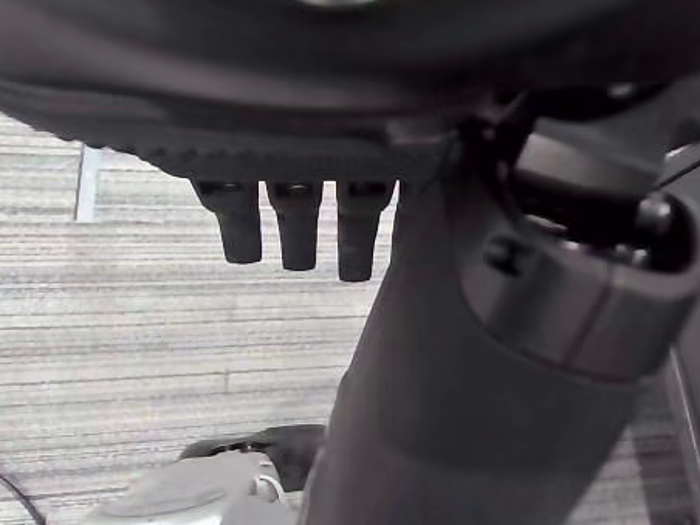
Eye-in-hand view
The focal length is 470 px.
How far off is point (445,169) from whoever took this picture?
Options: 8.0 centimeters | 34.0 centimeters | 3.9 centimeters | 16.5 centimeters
8.0 centimeters
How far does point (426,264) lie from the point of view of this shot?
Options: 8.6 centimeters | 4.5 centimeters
8.6 centimeters
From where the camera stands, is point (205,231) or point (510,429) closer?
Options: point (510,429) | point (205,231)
point (510,429)
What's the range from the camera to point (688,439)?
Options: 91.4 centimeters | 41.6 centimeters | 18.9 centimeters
41.6 centimeters
